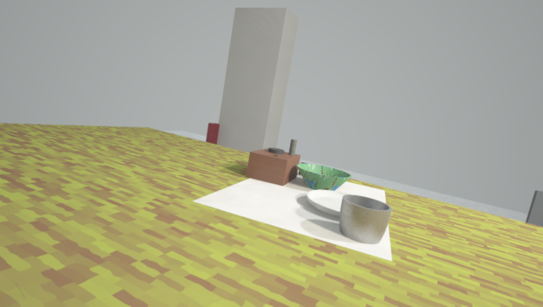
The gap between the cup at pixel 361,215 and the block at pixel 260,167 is 0.203 m.
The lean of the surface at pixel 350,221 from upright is 5°.
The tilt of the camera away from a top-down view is 82°.
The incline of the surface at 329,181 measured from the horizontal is 54°.
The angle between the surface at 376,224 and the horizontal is 86°.
